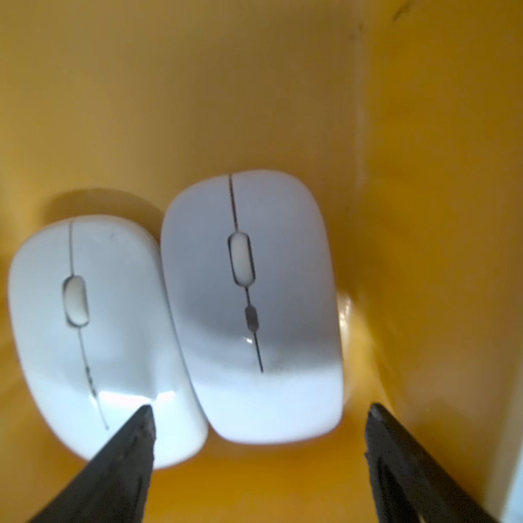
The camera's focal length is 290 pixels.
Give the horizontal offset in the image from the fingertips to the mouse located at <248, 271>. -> 0.2 inches to the left
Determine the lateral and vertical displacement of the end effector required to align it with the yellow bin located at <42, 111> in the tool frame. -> 3.1 inches to the left / 3.3 inches up
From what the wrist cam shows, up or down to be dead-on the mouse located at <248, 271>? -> Up
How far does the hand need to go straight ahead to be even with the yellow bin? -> 2.0 inches
